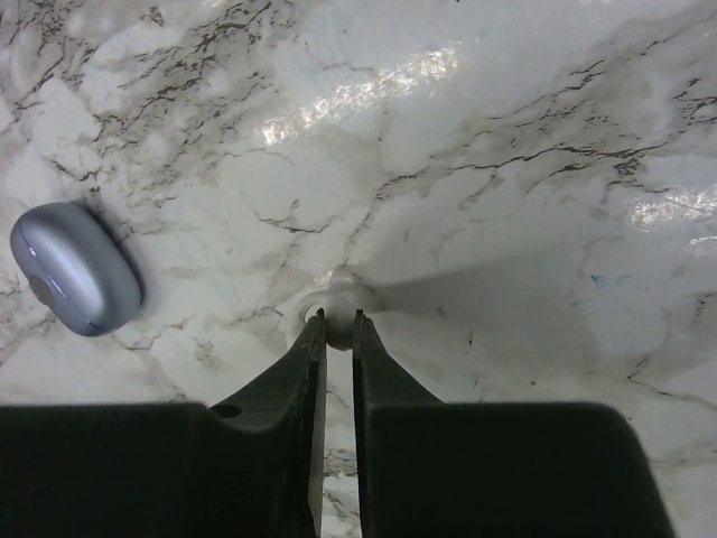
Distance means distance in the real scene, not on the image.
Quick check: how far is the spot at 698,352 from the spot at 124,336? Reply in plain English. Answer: I'd say 0.246m.
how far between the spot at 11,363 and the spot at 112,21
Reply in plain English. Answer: That's roughly 0.246m.
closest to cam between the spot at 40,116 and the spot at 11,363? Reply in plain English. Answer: the spot at 40,116
